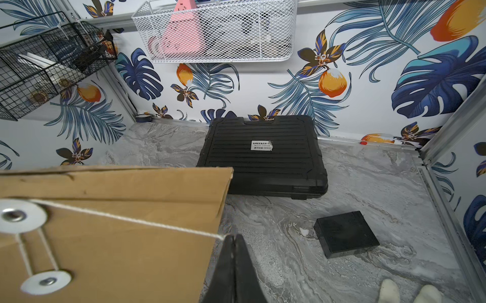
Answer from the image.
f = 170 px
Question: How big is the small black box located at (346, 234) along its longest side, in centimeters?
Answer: About 11.1 cm.

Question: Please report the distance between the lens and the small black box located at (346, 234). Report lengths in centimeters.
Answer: About 37.5 cm.

